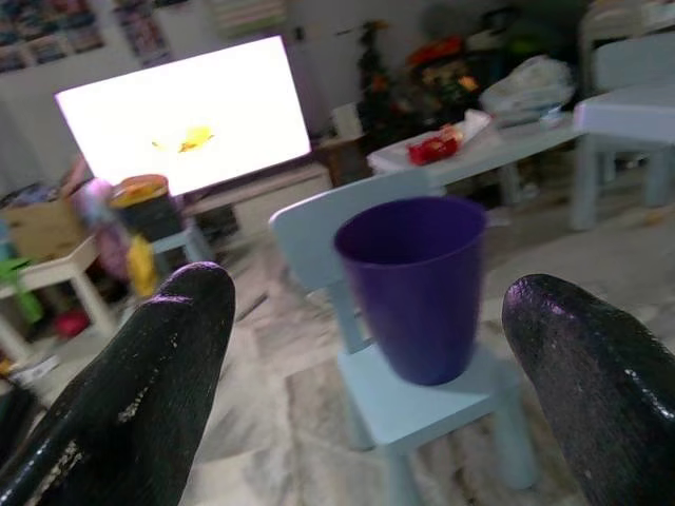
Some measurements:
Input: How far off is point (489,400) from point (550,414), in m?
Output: I'd say 0.768 metres.
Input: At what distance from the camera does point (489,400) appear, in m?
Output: Close to 0.779 metres.
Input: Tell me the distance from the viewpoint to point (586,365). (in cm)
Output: Its depth is about 7.3 centimetres.
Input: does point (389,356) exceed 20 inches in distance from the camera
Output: Yes
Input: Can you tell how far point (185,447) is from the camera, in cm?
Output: It's about 7.4 centimetres away.
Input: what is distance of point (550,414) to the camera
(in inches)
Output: Point (550,414) sits about 3.3 inches away.
